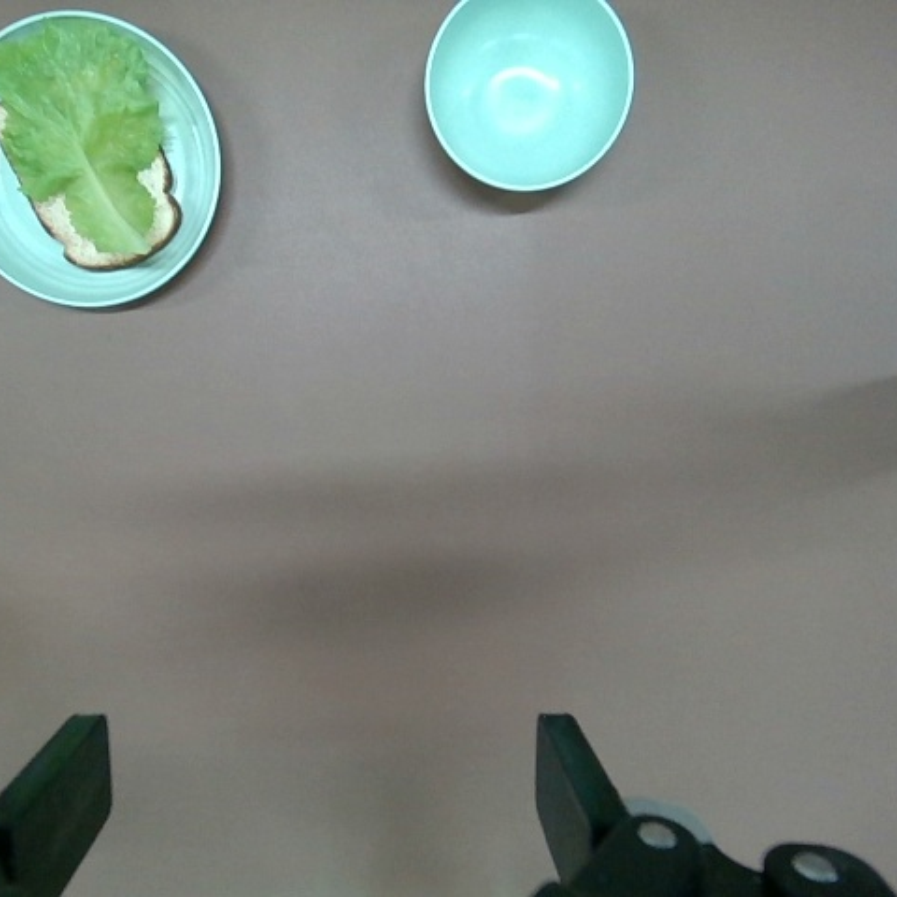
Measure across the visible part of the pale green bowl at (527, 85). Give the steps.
True span ≈ 13.5 cm
Edge pixels: (425, 95), (630, 95)
Apparent span = 630 − 425 = 205 px
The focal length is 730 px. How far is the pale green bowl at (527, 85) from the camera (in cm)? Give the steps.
Depth = focal length × true span ÷ apparent span = 730 × 13.5 ÷ 205 = 48.1 cm
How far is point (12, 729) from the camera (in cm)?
62.1
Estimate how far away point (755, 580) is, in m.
0.58
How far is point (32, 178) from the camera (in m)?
0.51
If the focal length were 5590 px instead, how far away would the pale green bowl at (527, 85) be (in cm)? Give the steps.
Depth = focal length × true span ÷ apparent span = 5590 × 13.5 ÷ 205 = 368.1 cm
